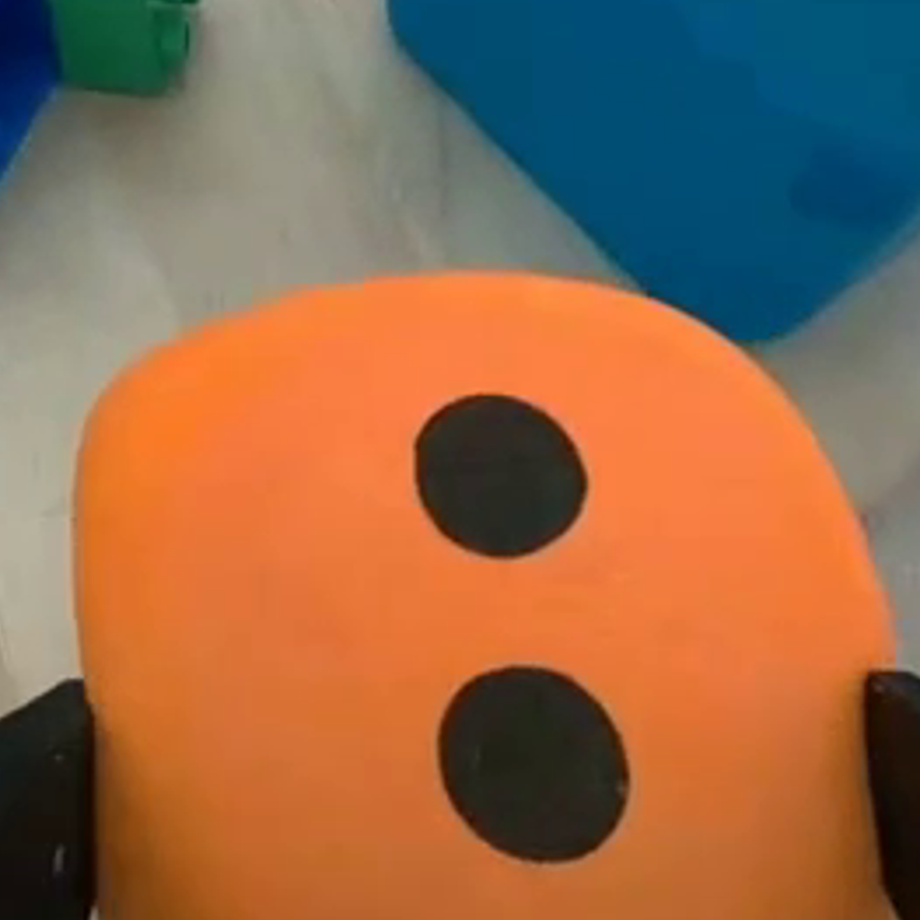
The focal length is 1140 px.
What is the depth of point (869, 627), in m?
0.103
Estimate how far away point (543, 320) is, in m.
0.108
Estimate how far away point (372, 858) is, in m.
0.090
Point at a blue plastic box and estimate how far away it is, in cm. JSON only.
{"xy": [757, 64], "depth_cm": 15.1}
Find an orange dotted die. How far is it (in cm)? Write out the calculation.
Position in the image: (484, 620)
Endpoints: (104, 722), (885, 663)
Apparent size = sqrt((885 - 104)^2 + (722 - 663)^2) = 783 px
True size ≈ 6.9 cm
Distance = focal length * true size / apparent size = 1140 * 6.9 / 783 = 10.0 cm
